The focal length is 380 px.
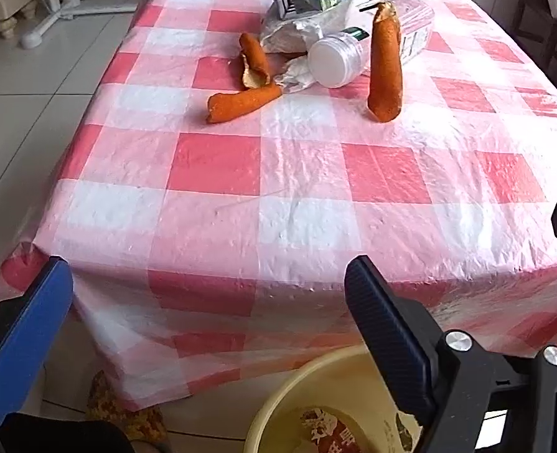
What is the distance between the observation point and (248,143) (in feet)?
0.841

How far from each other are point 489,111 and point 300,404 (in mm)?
426

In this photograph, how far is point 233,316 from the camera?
9.34 inches

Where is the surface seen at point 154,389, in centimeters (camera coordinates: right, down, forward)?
(-11.4, 16.7, 34.4)

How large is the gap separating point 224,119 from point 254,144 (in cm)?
3.0

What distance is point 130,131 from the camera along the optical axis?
9.83 inches

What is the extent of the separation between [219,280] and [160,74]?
0.644 ft

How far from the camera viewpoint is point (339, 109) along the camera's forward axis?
0.290 meters

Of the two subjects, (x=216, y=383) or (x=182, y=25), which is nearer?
(x=182, y=25)

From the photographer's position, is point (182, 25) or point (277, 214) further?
point (182, 25)

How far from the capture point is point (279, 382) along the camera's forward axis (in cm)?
57.5

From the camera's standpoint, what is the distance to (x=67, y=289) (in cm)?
10.6

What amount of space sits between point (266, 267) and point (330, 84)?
16.4 centimetres

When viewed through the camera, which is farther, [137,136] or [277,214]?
[137,136]

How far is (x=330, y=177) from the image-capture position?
244 millimetres

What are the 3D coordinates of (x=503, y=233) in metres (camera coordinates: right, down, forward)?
(0.152, 0.011, 0.227)

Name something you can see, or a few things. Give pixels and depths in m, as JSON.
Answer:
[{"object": "yellow bin", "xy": [271, 450], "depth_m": 0.483}, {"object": "red-and-white checked cloth", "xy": [333, 189], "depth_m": 0.239}]

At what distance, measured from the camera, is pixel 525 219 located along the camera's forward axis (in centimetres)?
23.6
